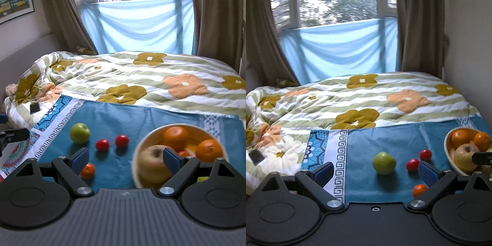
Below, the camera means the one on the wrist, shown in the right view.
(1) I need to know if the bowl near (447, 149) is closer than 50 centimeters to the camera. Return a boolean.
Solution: true
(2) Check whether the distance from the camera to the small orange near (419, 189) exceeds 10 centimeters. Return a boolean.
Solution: true
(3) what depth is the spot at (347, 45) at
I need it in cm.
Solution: The camera is 139.0 centimeters from the spot at (347, 45).
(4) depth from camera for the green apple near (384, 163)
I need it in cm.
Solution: Somewhere near 30.0 centimeters.
